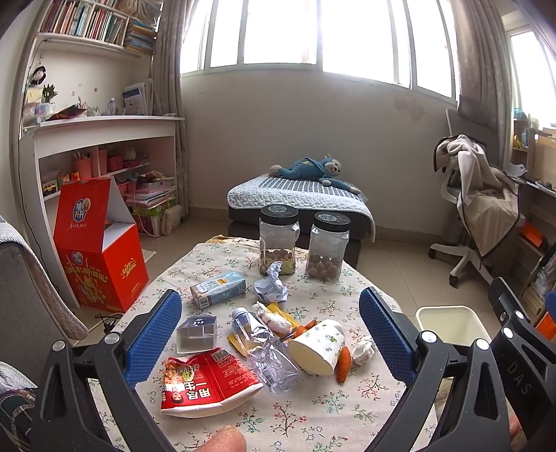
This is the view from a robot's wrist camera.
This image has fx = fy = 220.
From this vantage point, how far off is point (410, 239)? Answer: Approximately 1.39 m
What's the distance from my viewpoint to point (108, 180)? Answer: Approximately 0.57 m
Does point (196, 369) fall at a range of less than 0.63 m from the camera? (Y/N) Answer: Y
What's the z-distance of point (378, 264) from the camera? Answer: Approximately 1.13 m
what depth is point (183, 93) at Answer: Approximately 1.24 m
